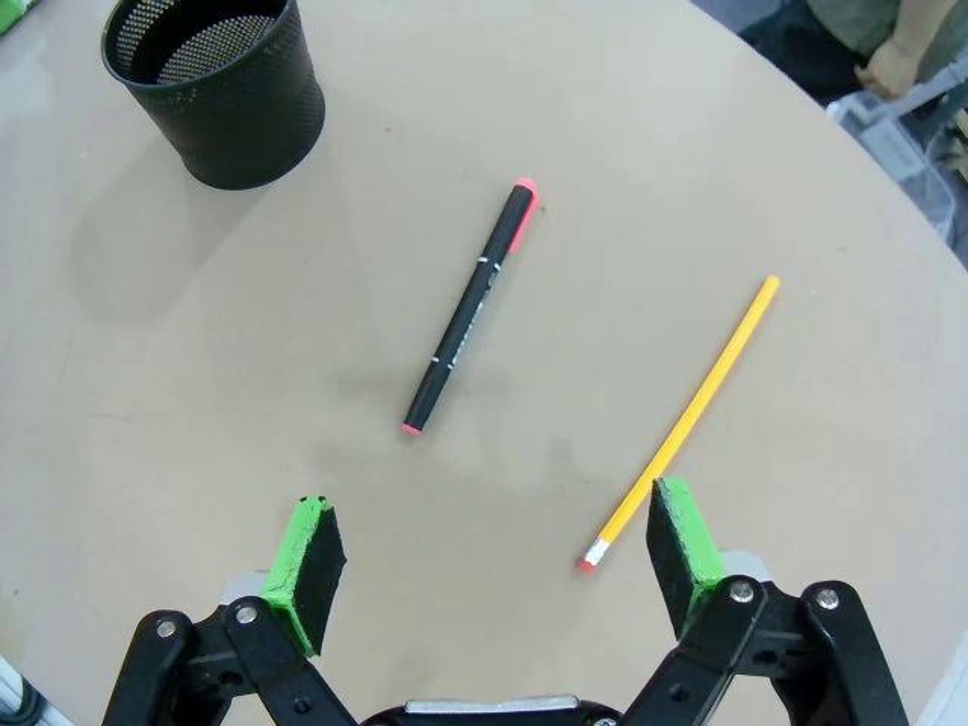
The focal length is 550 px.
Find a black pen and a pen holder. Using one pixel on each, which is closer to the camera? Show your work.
Black pen: at (471, 310), depth ≈ 24.4 cm
Pen holder: at (220, 83), depth ≈ 15.8 cm
Depths: 15.8 < 24.4
Answer: pen holder
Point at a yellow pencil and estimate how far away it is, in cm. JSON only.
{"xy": [688, 416], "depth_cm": 25.9}
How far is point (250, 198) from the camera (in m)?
0.24
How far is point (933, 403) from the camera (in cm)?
29.1
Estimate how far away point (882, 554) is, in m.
0.28
